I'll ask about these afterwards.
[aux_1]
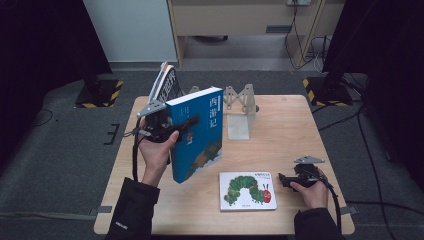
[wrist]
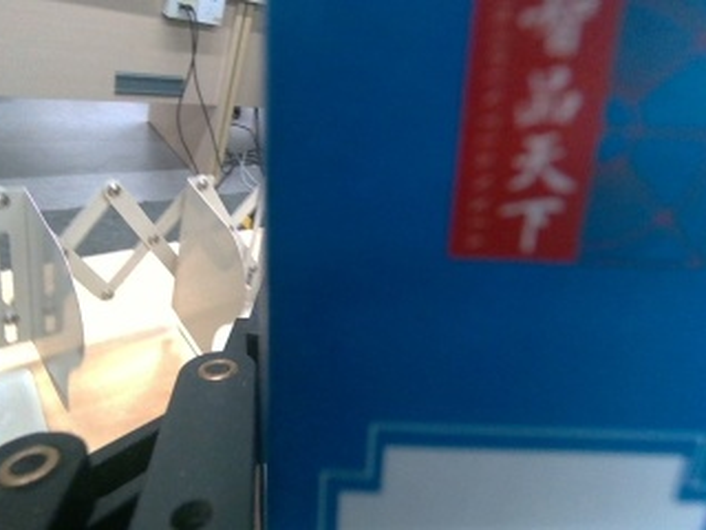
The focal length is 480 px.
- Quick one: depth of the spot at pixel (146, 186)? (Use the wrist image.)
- approximately 1.72 metres
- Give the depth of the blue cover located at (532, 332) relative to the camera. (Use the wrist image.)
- approximately 0.05 metres
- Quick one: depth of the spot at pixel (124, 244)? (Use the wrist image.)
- approximately 1.42 metres
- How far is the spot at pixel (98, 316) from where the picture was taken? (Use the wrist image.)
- approximately 0.42 metres
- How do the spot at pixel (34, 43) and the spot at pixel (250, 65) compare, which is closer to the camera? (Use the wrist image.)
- the spot at pixel (34, 43)
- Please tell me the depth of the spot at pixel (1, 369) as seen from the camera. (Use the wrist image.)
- approximately 0.34 metres
